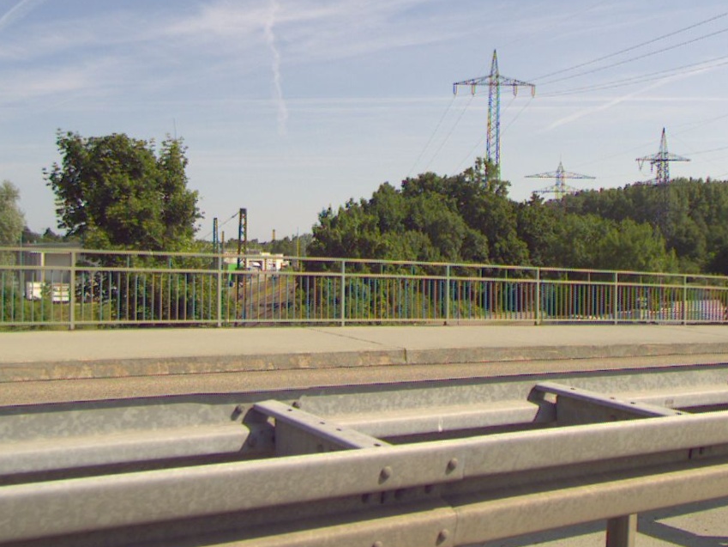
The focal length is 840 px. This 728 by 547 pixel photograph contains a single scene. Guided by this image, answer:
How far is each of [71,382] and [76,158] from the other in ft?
33.9

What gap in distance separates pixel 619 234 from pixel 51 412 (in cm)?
7865

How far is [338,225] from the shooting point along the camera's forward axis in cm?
5561

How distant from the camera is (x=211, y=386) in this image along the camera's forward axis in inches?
361

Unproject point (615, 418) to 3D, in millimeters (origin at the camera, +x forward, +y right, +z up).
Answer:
(3161, 910, -509)

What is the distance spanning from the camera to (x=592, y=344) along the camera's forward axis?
15.2 metres

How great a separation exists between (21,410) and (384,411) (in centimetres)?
329

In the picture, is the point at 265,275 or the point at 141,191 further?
the point at 141,191

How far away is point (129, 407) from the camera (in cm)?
768

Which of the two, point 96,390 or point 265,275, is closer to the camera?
point 96,390

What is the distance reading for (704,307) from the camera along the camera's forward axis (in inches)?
864

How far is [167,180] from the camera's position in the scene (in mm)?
19667

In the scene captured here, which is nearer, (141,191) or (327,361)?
(327,361)

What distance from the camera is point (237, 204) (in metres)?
47.3

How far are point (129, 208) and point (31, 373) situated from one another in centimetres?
787

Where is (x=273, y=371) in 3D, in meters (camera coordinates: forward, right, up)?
(10.77, -1.17, -1.20)

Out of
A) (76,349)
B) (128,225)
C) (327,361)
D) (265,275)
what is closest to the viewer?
(76,349)

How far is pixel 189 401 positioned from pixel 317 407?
1.27m

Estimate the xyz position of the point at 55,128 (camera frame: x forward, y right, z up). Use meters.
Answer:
(18.16, -6.83, 3.06)

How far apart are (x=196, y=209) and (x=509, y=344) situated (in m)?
7.70

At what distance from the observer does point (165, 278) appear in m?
16.4

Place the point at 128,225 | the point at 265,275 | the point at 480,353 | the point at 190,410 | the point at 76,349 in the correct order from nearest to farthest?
the point at 190,410 → the point at 76,349 → the point at 480,353 → the point at 265,275 → the point at 128,225

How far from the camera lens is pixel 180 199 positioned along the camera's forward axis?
57.9 ft
